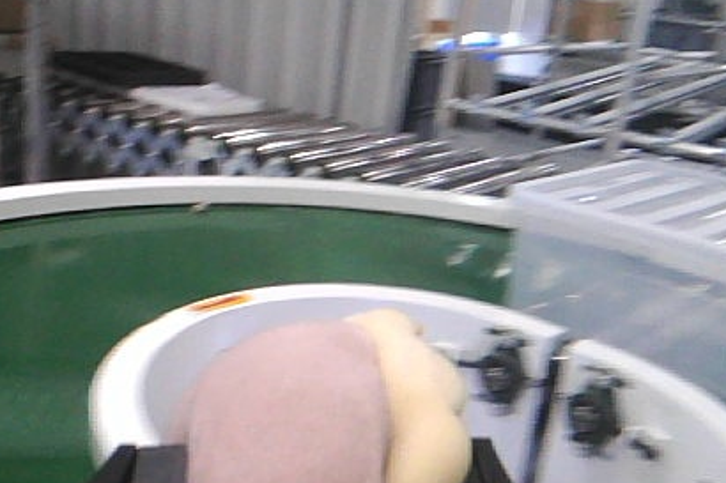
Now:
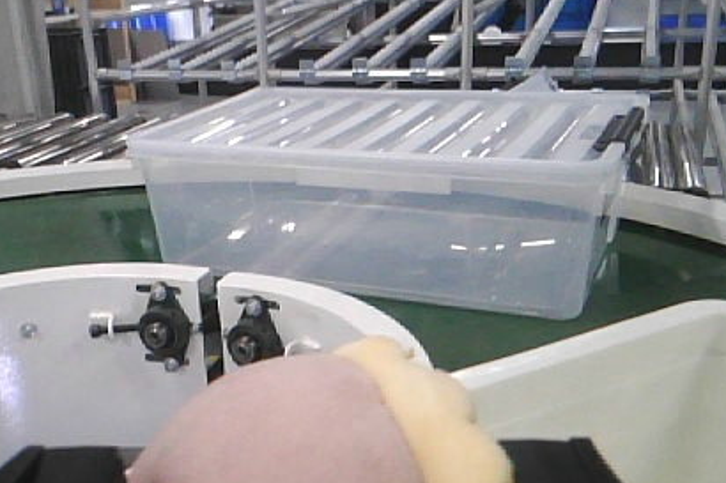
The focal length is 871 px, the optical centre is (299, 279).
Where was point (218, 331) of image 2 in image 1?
[551, 391]
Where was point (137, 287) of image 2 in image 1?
[485, 329]
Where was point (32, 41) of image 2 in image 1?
[397, 62]
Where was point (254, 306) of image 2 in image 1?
[605, 380]
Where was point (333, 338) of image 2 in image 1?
[690, 438]
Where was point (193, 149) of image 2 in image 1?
[568, 210]
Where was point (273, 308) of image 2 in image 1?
[625, 387]
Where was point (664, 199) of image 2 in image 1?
out of view
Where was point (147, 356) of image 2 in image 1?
[479, 395]
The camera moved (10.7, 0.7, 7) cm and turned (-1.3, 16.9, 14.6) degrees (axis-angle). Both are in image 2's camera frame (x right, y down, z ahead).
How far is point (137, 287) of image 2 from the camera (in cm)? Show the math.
Match in image 1: (485, 329)
Lens distortion: small
Without the rotation = (485, 329) rotated by (1.3, -16.9, -14.6) degrees = (232, 293)
Parallax in x = 232 - 137 = 95 px
Pixels from centre = 232 - 299 = -67 px
Depth = (focal length * move right - pixels from centre * move ahead) / parallax = (871 * 10.7 - (-67) * 7) / 95 = (9319.7 - (-469)) / 95 = 9788.7 / 95 = 103.0 cm
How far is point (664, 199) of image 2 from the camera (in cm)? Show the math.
Match in image 1: out of view, so can't triangulate
Depth by eye ≈ 116.7 cm
